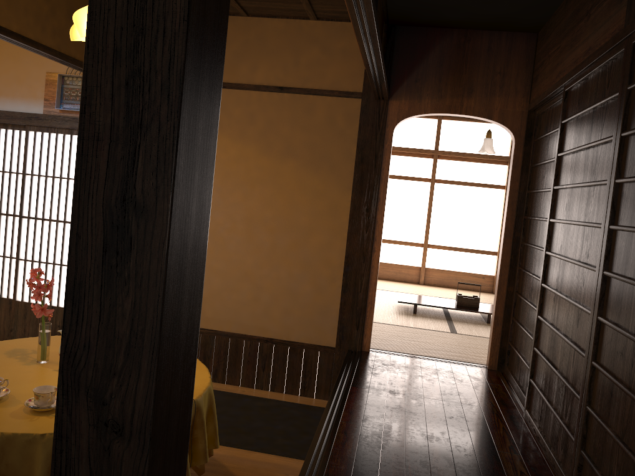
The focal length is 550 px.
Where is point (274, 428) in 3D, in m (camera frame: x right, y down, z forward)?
(-0.30, 1.33, 3.89)

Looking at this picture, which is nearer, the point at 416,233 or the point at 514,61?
the point at 514,61

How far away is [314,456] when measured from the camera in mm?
2632

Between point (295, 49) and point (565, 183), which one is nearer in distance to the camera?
point (565, 183)

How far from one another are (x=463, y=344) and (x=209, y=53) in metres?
4.80

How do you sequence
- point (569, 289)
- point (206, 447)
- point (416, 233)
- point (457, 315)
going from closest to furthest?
point (206, 447) → point (569, 289) → point (457, 315) → point (416, 233)

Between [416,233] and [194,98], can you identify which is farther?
[416,233]

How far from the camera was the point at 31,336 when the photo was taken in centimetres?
493

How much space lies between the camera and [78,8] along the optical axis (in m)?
4.12

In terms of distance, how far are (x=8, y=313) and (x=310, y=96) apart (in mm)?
3330

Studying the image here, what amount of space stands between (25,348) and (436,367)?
280cm

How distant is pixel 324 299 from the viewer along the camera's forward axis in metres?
4.48

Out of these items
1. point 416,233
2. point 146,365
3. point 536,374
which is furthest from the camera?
point 416,233

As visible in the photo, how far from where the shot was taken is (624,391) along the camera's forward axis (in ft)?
6.54

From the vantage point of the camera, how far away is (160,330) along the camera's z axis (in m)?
0.54

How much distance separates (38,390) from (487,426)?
233 centimetres

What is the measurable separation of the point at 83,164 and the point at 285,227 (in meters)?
3.95

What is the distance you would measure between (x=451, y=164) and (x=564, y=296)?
33.0 feet

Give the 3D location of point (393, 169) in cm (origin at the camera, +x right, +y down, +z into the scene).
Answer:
(174, -158, 1264)

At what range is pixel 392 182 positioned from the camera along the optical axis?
41.5 feet

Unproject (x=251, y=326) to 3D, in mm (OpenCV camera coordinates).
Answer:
(-549, 729, 4594)

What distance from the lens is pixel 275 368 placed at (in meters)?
4.57

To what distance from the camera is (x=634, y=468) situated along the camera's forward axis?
1.90 metres
